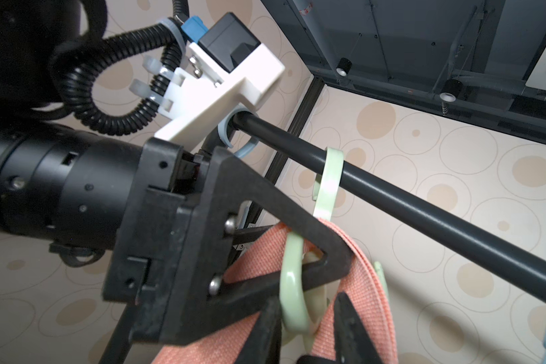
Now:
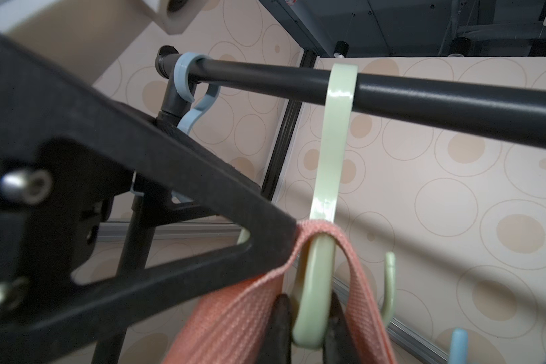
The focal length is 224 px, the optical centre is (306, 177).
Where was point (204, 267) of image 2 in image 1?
moved
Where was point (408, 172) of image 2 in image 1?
hidden
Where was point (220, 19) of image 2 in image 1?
hidden
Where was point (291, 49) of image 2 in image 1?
[302, 75]
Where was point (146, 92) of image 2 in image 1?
hidden
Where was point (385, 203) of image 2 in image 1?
[367, 232]
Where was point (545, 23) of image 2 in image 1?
[527, 84]
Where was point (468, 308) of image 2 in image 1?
[424, 337]
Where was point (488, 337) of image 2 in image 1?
out of view
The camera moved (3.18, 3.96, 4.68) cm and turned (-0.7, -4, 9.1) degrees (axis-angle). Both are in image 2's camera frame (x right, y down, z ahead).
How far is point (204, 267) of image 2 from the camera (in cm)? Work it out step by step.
In image 1: it moved, so can't triangulate
Depth by eye ≈ 6.3 cm
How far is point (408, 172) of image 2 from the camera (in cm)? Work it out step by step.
In image 1: hidden, so can't triangulate
Depth by eye ≈ 47.7 cm
